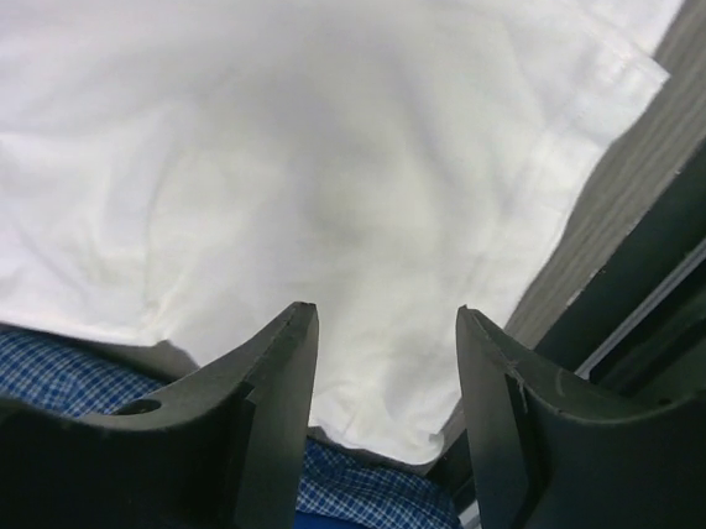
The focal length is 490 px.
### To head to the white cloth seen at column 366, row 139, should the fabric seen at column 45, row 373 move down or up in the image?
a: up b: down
a

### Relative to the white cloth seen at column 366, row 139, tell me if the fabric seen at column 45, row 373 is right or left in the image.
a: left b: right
a

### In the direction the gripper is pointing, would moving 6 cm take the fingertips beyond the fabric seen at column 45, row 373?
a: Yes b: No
a

